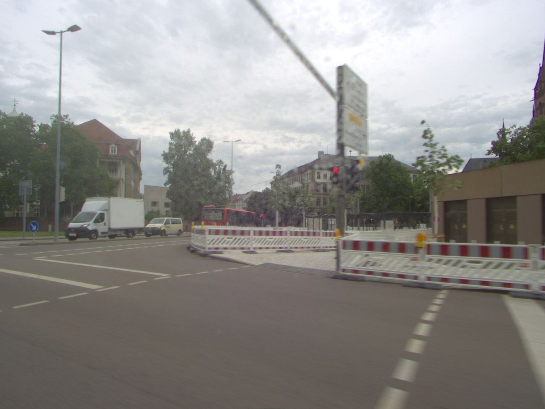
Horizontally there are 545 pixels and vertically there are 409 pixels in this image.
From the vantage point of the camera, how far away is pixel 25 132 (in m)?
52.1

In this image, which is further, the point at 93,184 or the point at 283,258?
the point at 93,184

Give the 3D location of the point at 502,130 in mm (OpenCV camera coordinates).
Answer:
(44460, -13709, 65490)

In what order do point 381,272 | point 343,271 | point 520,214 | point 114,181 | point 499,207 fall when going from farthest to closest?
point 114,181
point 499,207
point 520,214
point 381,272
point 343,271

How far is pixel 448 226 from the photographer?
22584 millimetres

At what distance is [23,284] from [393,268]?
10.2 meters

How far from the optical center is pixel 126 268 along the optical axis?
32.7 ft

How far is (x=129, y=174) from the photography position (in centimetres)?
7243

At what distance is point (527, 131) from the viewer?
55776 mm

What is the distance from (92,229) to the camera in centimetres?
2408

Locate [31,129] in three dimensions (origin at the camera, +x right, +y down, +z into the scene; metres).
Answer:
(-40.70, -12.19, 56.13)

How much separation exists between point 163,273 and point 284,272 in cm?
360

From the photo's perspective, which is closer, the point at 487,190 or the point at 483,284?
the point at 483,284

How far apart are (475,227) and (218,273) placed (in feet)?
57.4

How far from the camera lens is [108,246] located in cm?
1831

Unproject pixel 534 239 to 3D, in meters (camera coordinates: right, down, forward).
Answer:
(13.35, 1.71, 17.20)

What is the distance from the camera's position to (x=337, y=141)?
10487 millimetres

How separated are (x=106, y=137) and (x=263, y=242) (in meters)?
61.3

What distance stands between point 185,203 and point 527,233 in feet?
223

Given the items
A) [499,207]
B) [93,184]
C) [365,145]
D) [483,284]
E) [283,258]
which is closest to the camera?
[483,284]

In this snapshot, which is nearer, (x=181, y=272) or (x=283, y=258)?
(x=181, y=272)

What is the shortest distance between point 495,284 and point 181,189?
7436 cm

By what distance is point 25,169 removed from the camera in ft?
175
